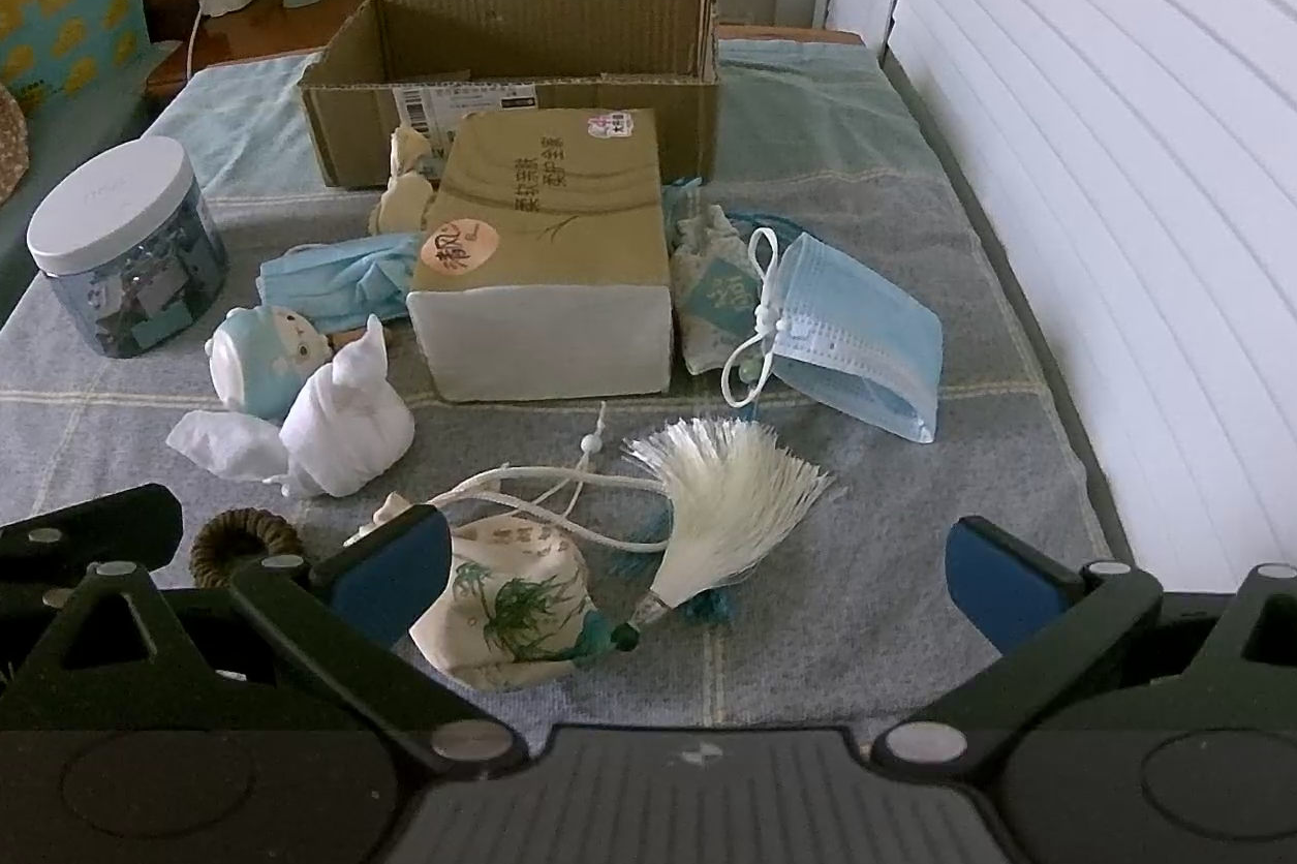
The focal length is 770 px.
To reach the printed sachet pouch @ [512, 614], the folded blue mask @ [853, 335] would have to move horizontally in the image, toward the left.
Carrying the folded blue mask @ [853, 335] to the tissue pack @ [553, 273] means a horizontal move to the left in the frame.
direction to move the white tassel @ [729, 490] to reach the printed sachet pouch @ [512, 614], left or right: left
